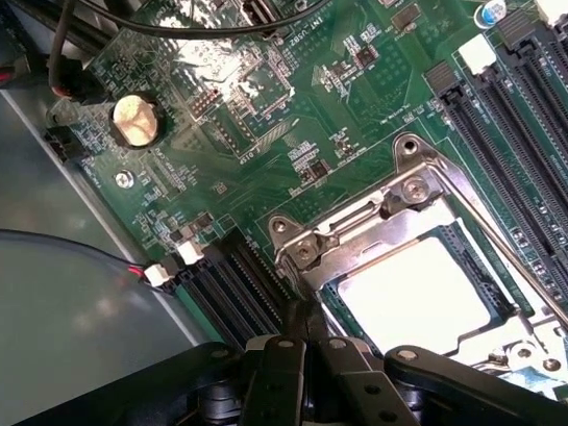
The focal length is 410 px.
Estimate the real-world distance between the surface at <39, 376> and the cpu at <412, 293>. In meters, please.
Roughly 0.127 meters in a straight line.

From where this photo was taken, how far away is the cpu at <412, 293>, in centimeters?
Depth: 14.9 centimeters.

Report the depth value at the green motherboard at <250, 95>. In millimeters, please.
Somewhere near 148 millimeters.

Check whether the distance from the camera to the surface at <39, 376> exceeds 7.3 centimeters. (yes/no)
Yes

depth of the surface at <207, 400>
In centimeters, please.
I'd say 10.0 centimeters.

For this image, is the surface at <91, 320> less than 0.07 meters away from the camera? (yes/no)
No

